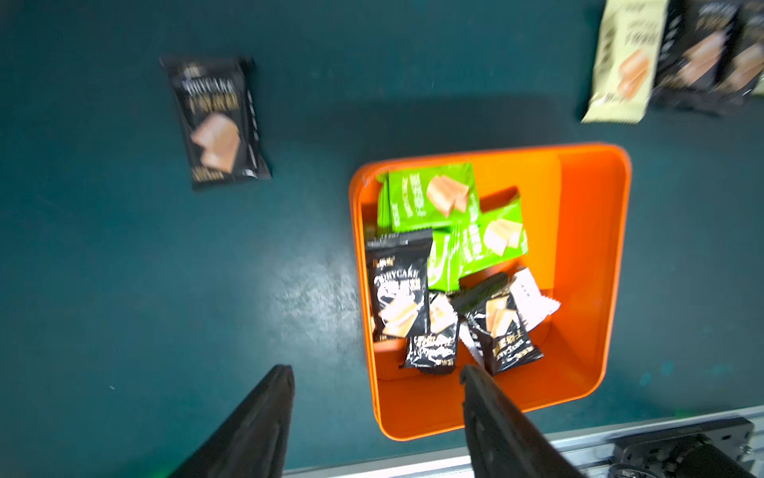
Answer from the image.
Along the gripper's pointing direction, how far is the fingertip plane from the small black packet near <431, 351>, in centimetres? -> 9.4 centimetres.
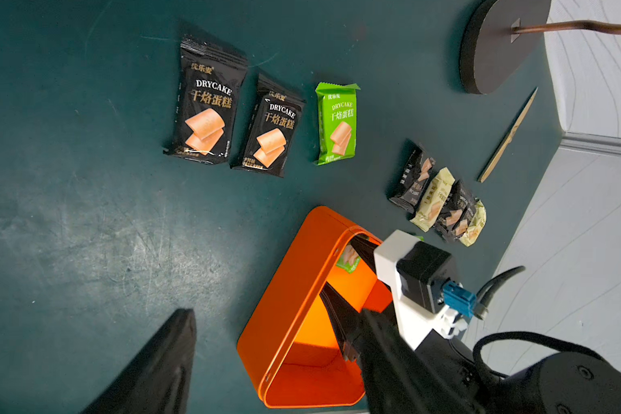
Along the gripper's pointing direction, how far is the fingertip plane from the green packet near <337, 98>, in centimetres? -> 20.1 centimetres.
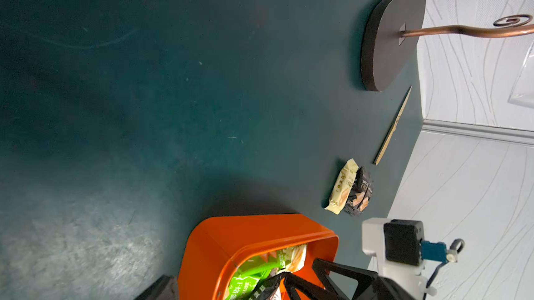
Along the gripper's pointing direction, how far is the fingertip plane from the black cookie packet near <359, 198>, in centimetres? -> 26.2 centimetres.
